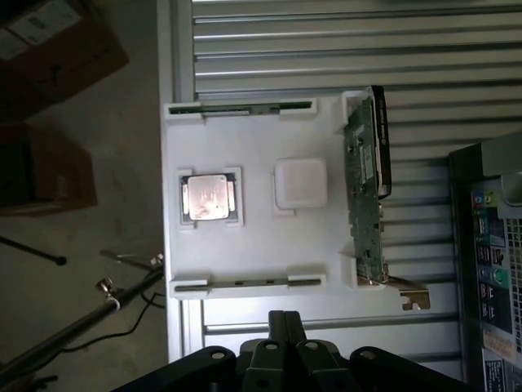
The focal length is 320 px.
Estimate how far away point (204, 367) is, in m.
0.092
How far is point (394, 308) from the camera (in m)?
0.324
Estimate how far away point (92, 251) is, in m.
1.180
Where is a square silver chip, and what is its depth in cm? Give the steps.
Pixel: (207, 191)
Edge pixels: (206, 176), (209, 220)
Apparent size = √((209 − 206)² + (220 − 176)²) = 44 px
Physical size ≈ 4.2 cm
Depth = focal length × physical size ÷ apparent size = 320 × 4.2 ÷ 44 = 30.5 cm
